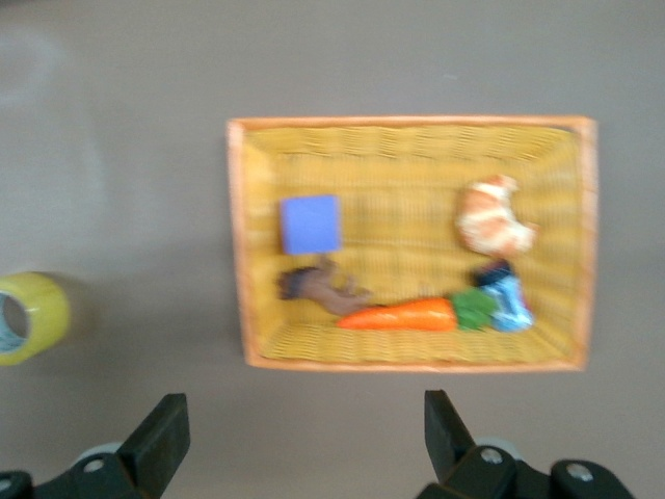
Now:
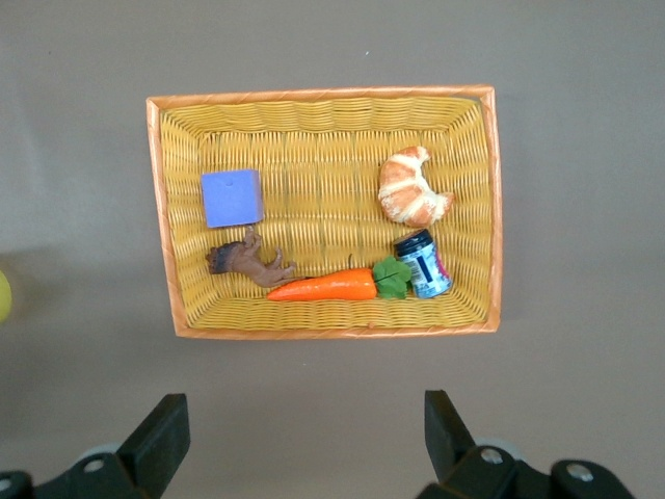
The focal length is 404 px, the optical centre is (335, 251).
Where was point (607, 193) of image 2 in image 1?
out of view
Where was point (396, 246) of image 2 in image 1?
[476, 277]
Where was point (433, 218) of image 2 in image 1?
[519, 251]
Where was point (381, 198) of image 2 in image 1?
[461, 226]
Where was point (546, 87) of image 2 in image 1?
[635, 117]
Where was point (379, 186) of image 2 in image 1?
[459, 214]
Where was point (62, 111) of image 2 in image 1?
[131, 126]
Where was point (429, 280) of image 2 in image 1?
[509, 312]
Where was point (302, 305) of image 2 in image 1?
[377, 334]
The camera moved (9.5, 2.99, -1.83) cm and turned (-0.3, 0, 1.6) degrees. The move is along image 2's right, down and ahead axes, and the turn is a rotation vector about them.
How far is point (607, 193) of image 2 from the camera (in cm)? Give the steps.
Same point in image 1: out of view, so can't triangulate
Depth by eye ≈ 51.3 cm
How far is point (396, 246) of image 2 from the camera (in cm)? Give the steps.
Same point in image 1: (476, 277)
Lens distortion: small
With the camera's turn undone = (476, 277) rotated by (0.3, 0, -1.6) degrees = (477, 271)
Shift in x = 477 - 396 = 81 px
Pixels from centre = 477 - 335 = 142 px
Depth = (focal length × move right - pixels from centre × move ahead) / shift = (404 × 9.5 - 142 × (-1.83)) / 81 = (3838 - (-259.86)) / 81 = 4097.86 / 81 = 50.6 cm
